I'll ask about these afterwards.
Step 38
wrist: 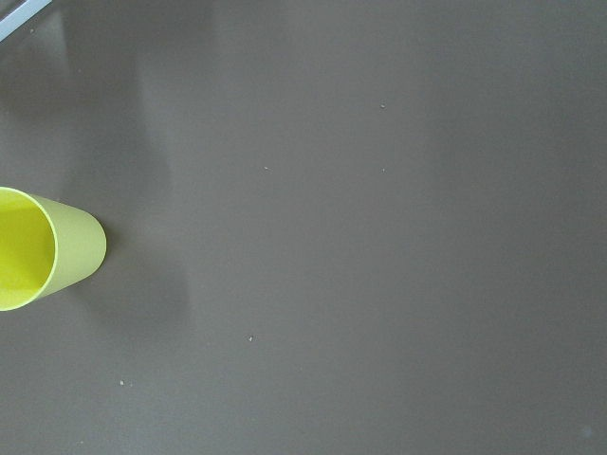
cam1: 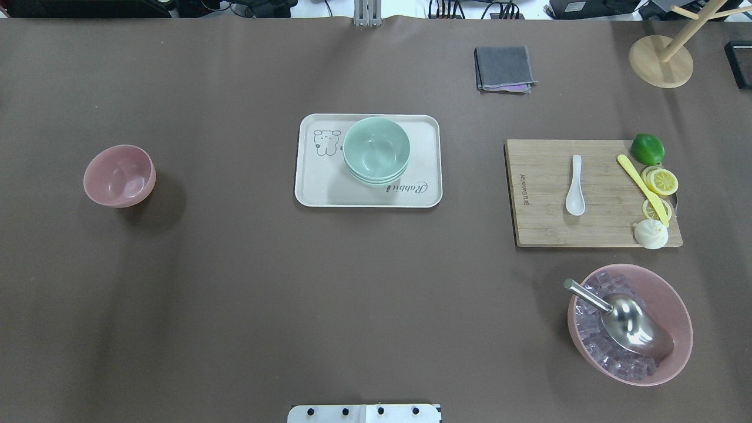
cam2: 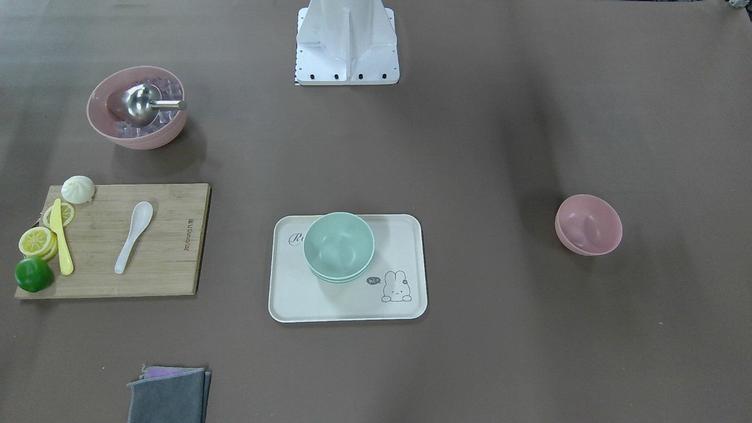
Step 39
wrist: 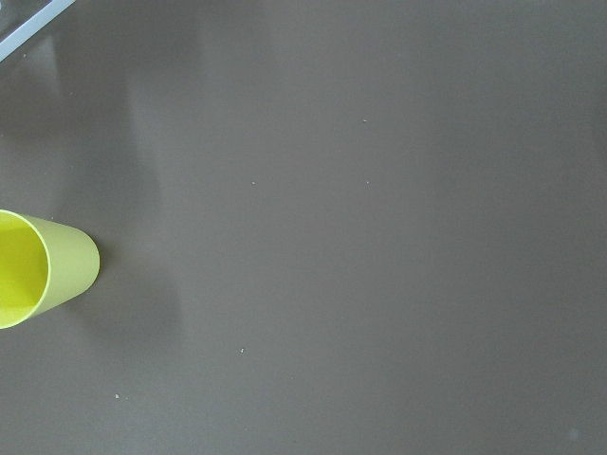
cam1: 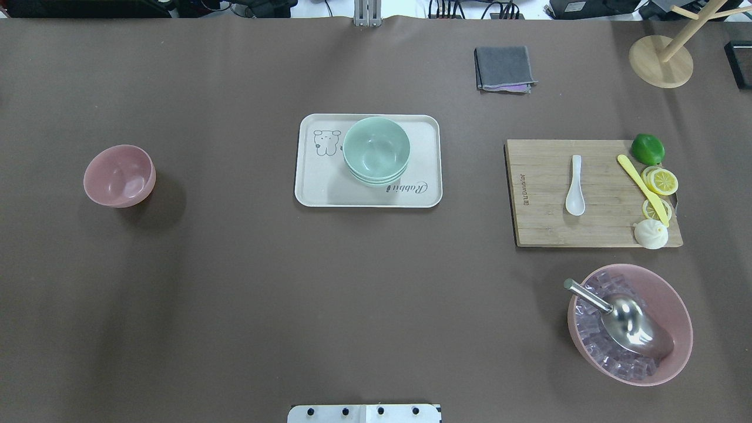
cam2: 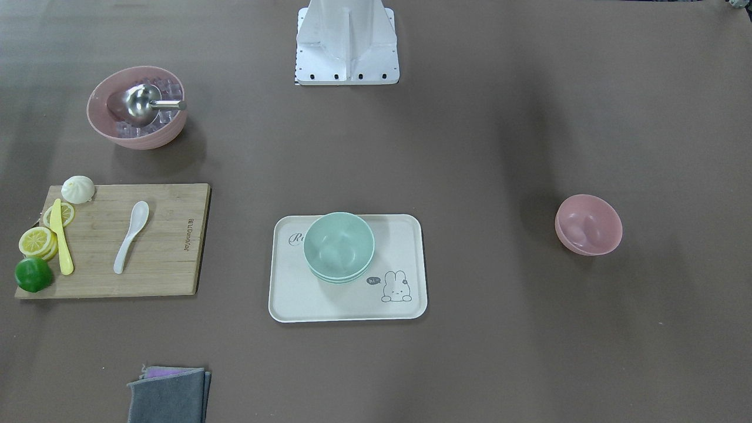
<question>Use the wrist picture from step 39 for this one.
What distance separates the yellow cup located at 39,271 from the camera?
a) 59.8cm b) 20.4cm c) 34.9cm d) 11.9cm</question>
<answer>c</answer>
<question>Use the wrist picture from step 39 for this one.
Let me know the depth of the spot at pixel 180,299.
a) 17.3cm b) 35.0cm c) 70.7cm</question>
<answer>b</answer>
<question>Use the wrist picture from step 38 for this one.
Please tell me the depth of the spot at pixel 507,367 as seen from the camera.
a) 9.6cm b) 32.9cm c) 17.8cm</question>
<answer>b</answer>
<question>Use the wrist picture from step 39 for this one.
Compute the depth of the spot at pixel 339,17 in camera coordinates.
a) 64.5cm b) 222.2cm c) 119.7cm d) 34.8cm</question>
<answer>d</answer>
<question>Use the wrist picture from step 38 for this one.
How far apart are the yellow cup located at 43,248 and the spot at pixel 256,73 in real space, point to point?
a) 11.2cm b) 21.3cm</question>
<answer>b</answer>
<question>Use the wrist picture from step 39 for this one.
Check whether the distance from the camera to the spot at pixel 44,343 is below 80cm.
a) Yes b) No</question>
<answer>a</answer>
